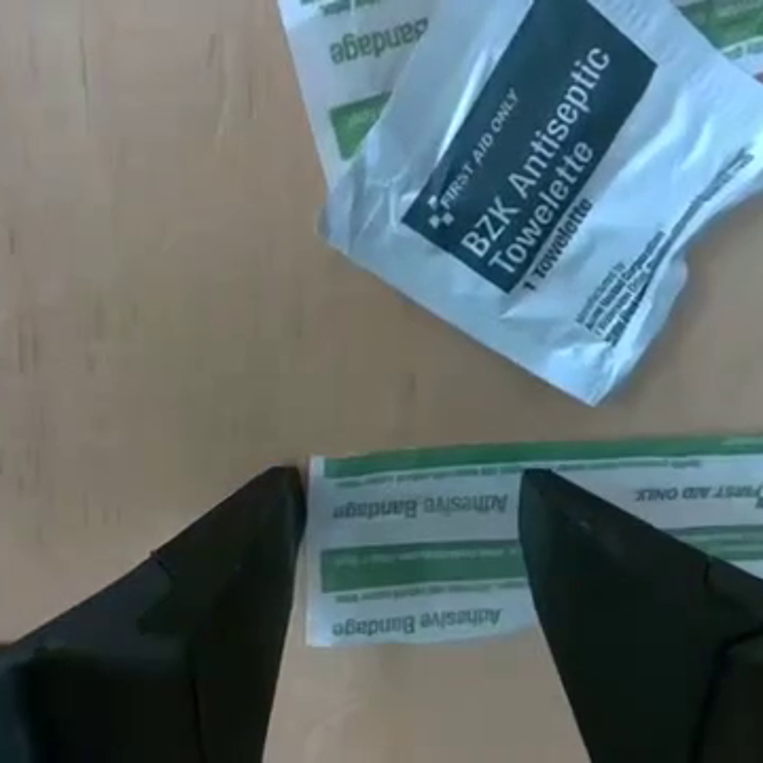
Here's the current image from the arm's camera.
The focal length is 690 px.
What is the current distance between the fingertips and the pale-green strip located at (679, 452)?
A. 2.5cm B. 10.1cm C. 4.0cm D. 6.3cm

C. 4.0cm

